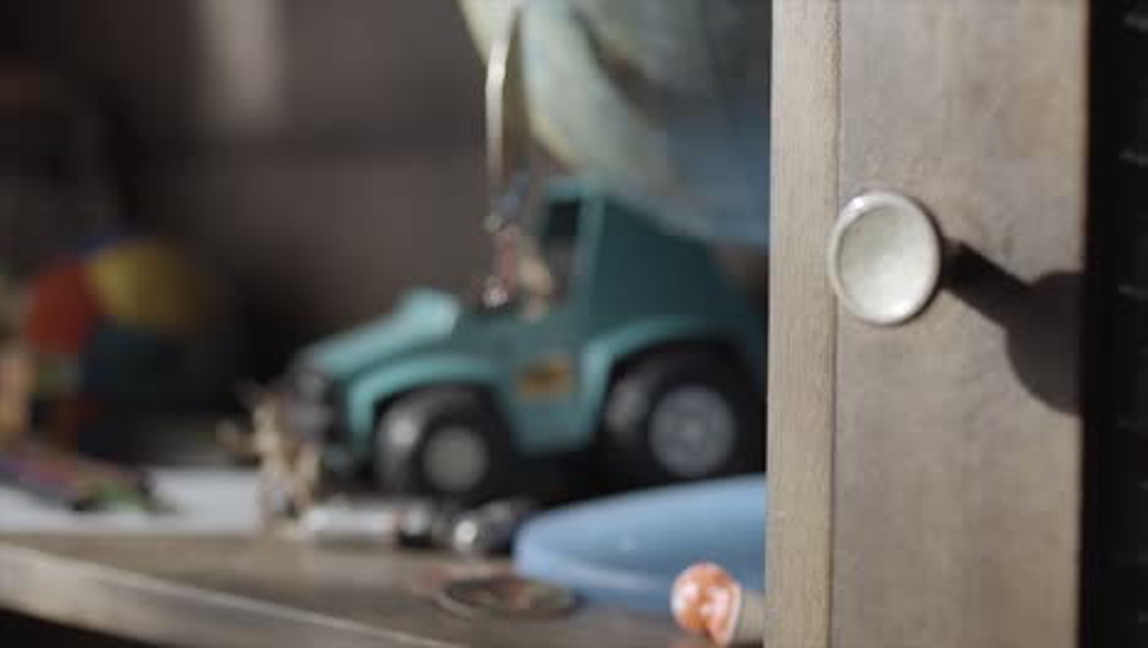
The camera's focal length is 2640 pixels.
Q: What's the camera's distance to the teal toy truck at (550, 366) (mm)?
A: 857 mm.
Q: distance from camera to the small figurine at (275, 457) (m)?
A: 0.810 m.
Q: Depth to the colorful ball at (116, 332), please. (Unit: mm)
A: 1012 mm.
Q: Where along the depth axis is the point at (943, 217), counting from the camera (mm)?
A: 543 mm.
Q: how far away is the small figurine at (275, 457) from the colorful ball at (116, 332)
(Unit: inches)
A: 8.7 in.
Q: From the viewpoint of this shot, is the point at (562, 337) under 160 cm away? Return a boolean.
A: True
